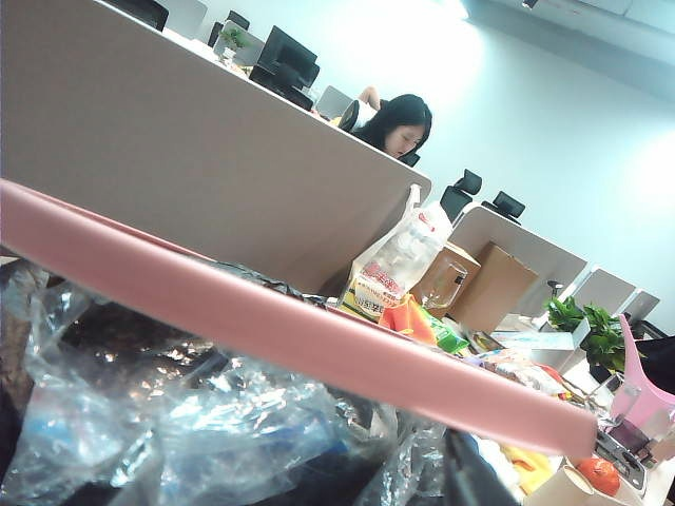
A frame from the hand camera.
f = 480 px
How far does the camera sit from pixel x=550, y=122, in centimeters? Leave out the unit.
480.5

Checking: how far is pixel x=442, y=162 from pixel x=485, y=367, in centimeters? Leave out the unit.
460.8

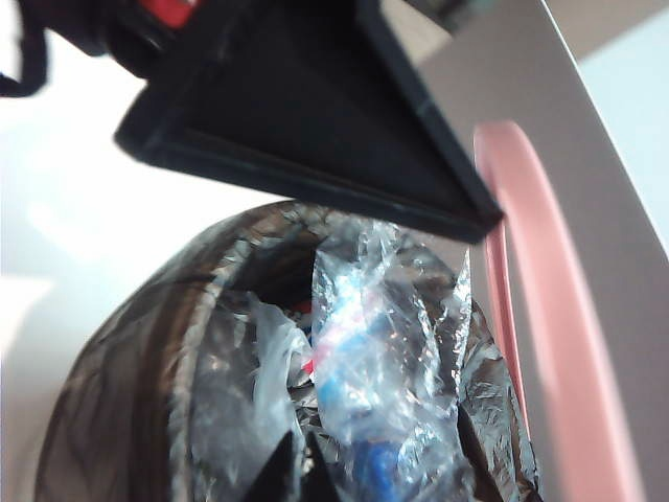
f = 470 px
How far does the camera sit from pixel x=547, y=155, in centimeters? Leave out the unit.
61.0

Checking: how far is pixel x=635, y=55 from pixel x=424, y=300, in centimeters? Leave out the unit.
184.5

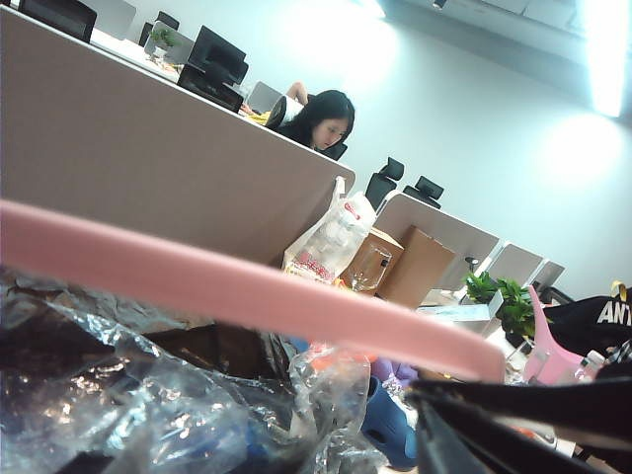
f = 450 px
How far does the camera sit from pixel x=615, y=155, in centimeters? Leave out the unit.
428.3

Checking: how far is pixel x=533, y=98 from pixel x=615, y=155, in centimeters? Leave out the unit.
97.7

